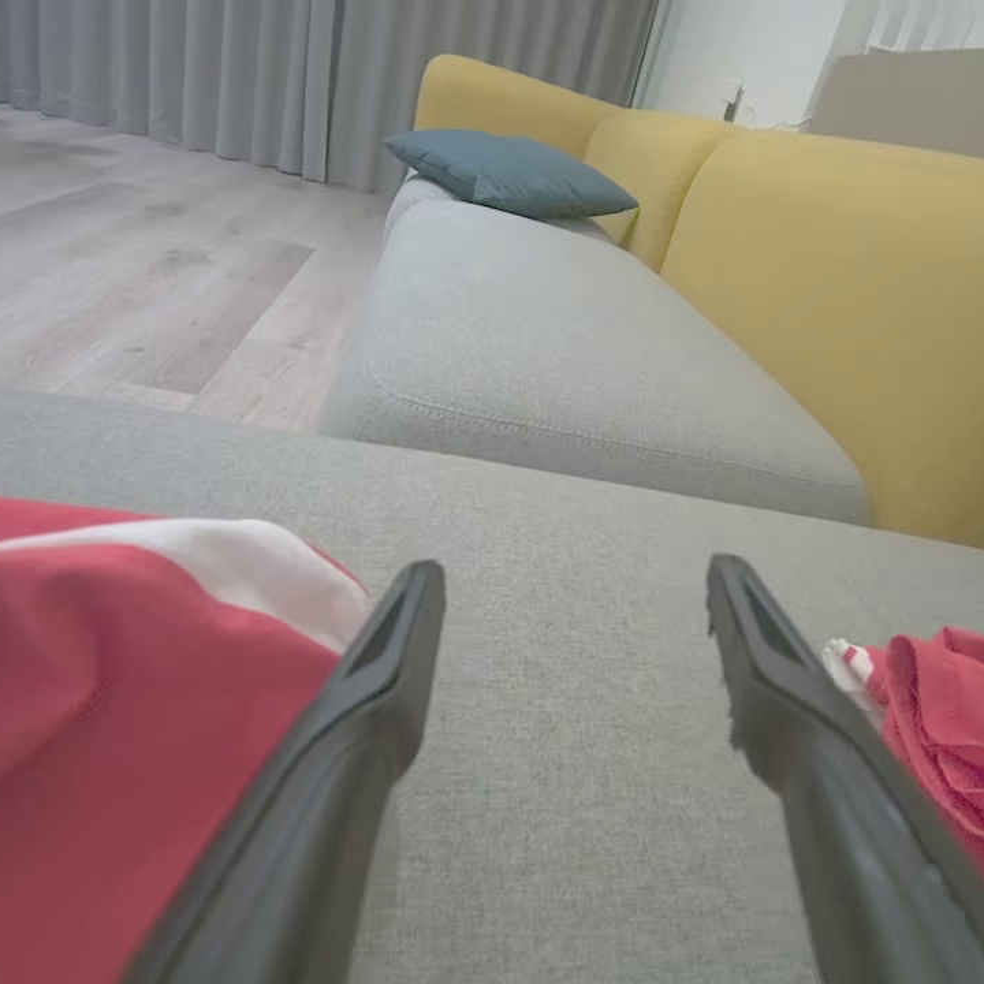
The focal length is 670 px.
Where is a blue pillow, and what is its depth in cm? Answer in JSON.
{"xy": [507, 172], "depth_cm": 151.8}
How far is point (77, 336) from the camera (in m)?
1.20
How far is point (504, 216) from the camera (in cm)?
134.1
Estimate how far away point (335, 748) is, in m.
0.07
